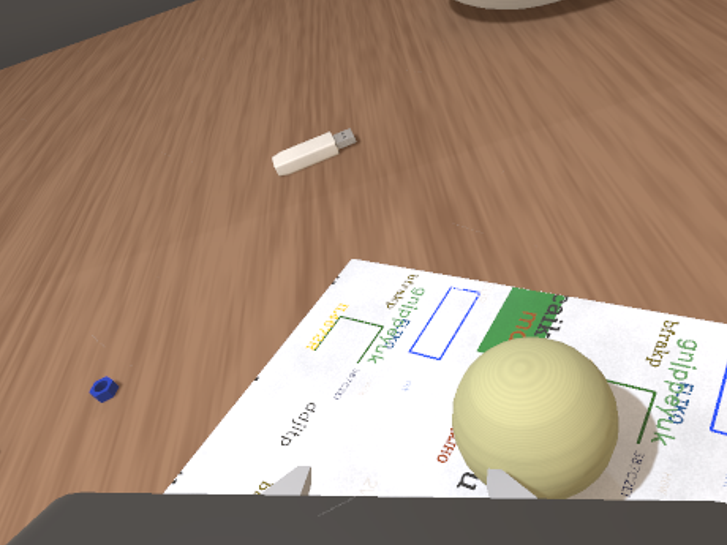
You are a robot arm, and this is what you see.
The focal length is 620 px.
(1) Which is closer to where the photo was taken from, the book at (677, 403) or the nut at (103, 389)?
Solution: the book
(2) Measure the straight-line distance from the book at (677, 403) to the ball at (536, 417).
Solution: about 60mm
(3) I'd like the distance from the camera to the ball at (536, 417).
Solution: about 139mm
(4) What's the range from the camera to the point at (169, 299)?
Solution: about 318mm
(5) how far is it the nut at (103, 389) to the point at (169, 299)
Solution: about 57mm
(6) i need the depth for the USB stick at (312, 152)
Solution: about 371mm
